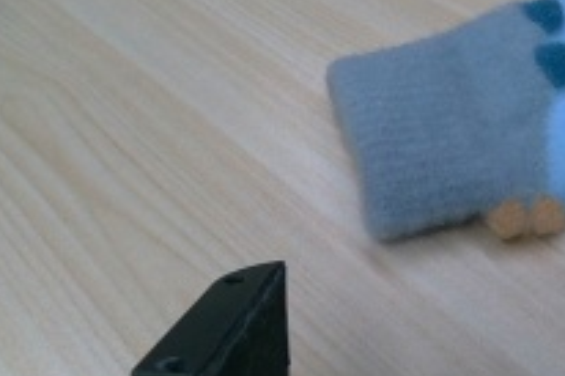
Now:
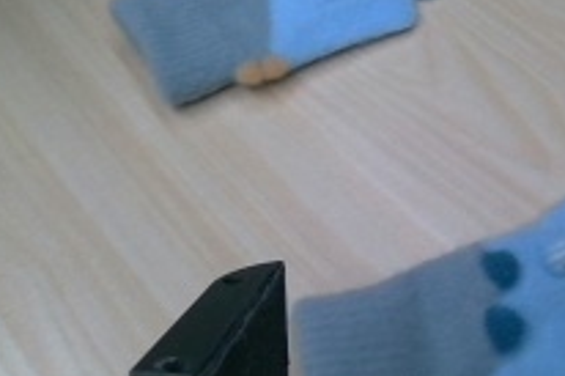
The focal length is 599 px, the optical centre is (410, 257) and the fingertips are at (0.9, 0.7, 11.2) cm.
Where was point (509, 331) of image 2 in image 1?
[563, 64]
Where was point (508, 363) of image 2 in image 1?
out of view
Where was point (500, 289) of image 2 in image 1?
[546, 33]
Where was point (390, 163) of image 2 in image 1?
out of view
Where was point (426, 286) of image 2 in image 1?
[466, 41]
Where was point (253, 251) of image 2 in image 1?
[279, 50]
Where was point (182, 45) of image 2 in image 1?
out of view
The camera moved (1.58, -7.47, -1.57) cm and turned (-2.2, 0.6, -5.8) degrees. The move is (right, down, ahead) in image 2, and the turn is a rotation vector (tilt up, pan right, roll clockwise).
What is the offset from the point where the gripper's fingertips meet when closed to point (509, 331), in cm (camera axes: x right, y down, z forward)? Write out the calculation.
Match in image 1: (563, 64)
Lens distortion: small
With the camera's turn undone = (563, 64) rotated by (2.2, -0.6, 5.8) degrees = (578, 55)
Disparity in y = 55 - 331 = -276 px
Pixels from centre = 55 - 257 = -202 px
Depth = (focal length * move down - pixels from centre * move ahead) / disparity = (599 * (-7.47) - (-202) * (-1.57)) / (-276) = (-4474.53 - 317.14) / (-276) = -4791.67 / (-276) = 17.4 cm
Right of the camera = (x - centre x) * depth / focal length = (509 - 410) * 17.4 / 599 = 2.9 cm
Down from the camera = (y - centre y) * depth / focal length = (331 - 257) * 17.4 / 599 = 2.1 cm
Offset = (right, down, depth) - fingertips = (2.9, 2.1, 17.4) - (0.9, 0.7, 11.2) = (2.0, 1.4, 6.2) cm
Would the fingertips close on that exact spot? no
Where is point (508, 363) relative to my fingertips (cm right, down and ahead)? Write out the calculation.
Match in image 1: out of view, so can't triangulate
Depth by eye: about 17.1 cm
Right of the camera = (x - centre x) * depth / focal length = (508 - 410) * 17.1 / 599 = 2.8 cm
Down from the camera = (y - centre y) * depth / focal length = (363 - 257) * 17.1 / 599 = 3.0 cm
Offset = (right, down, depth) - fingertips = (2.8, 3.0, 17.1) - (0.9, 0.7, 11.2) = (1.9, 2.3, 5.9) cm
Would the fingertips close on that exact spot? no
